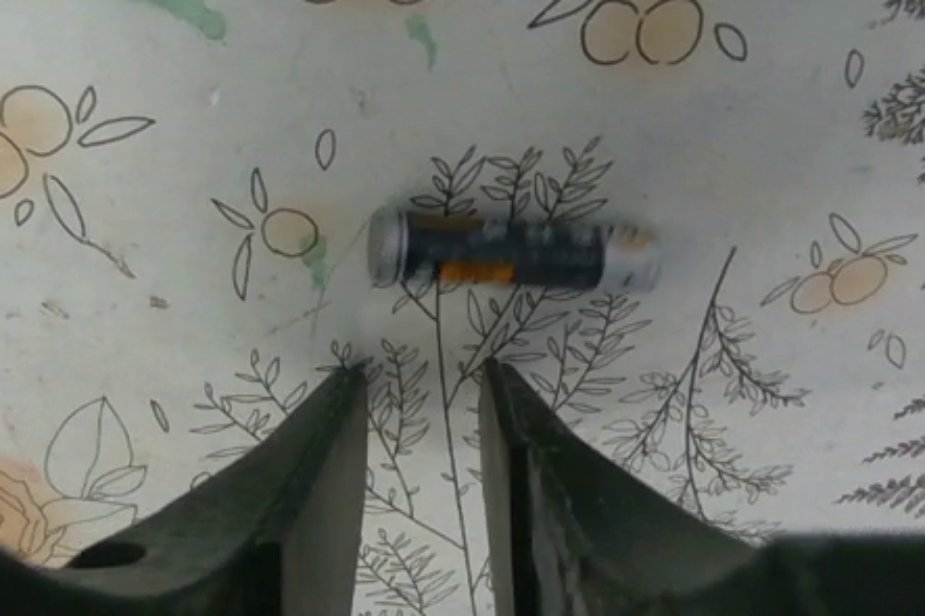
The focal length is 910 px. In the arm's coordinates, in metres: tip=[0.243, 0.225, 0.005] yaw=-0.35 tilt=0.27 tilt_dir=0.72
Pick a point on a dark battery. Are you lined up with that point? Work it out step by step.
Dark battery: pixel (424, 247)
Going straight down, the gripper lands at: (418, 375)
Offset right in the image ≈ 0.001 m
Offset up in the image ≈ 0.029 m
Image right, in the arm's axes = (cos(yaw), sin(yaw)) = (cos(-0.35), sin(-0.35)) = (0.939, -0.343)
Image up, in the arm's axes = (-sin(yaw), cos(yaw)) = (0.343, 0.939)
Move = offset right · image right + offset up · image up = 0.001 · (0.939, -0.343) + 0.029 · (0.343, 0.939) = (0.011, 0.027) m
New position = tip + move = (0.243, 0.225) + (0.011, 0.027) = (0.254, 0.252) m
Length of the move = √(0.011² + 0.027²) = 0.029 m
Lined up (within 0.02 m)? 0.029 ≥ 0.02, so no
